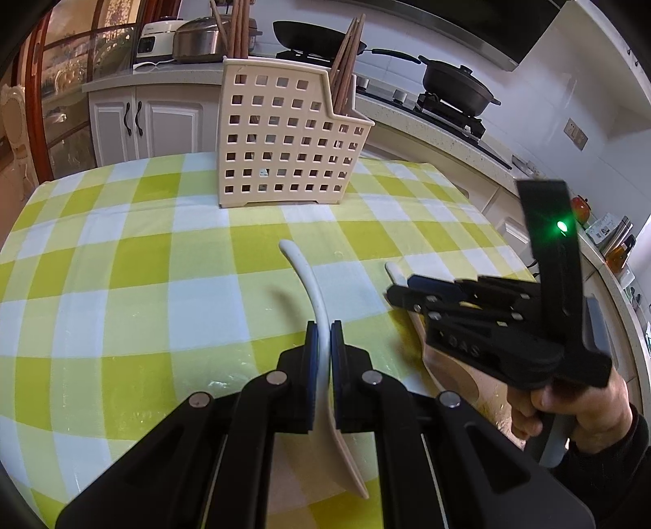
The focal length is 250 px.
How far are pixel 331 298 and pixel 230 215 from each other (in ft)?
0.426

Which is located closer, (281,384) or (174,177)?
(281,384)

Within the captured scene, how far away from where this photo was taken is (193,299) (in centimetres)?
16.6

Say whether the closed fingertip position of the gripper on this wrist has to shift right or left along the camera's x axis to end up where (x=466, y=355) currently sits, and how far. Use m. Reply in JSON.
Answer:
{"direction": "right", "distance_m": 0.076}

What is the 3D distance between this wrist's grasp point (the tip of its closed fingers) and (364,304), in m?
0.082

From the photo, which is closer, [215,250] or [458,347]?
[458,347]

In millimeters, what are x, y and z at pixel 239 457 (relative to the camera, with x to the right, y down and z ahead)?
(-21, 46, 45)

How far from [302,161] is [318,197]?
0.053 metres

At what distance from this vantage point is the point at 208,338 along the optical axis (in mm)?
151

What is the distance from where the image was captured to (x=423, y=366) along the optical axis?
0.583 ft

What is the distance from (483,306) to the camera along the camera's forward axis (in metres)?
0.176

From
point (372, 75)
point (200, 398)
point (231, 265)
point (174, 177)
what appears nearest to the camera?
point (200, 398)

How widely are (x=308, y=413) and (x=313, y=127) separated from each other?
0.217 metres

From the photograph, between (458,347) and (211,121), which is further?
(211,121)

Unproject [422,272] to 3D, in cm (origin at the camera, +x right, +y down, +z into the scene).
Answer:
(10.5, 0.4, 25.3)

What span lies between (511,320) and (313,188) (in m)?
0.221

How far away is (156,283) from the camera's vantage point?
164mm

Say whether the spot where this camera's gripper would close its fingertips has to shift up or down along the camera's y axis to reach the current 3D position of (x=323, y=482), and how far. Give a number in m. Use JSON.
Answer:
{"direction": "down", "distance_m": 0.091}

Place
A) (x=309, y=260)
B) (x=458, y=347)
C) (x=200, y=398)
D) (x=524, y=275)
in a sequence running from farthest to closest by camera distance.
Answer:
(x=524, y=275), (x=309, y=260), (x=458, y=347), (x=200, y=398)

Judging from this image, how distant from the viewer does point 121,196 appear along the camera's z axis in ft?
0.691

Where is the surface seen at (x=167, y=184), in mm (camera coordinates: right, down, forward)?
(-185, -99, 242)

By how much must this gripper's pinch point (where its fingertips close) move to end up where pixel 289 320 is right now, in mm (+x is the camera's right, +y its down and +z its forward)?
(-25, 4, 47)

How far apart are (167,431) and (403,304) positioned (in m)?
0.179

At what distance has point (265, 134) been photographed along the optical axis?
0.191 metres

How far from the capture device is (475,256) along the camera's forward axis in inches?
12.26

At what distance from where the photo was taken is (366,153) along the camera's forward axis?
1.798 feet

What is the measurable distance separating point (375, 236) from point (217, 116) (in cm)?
57.9
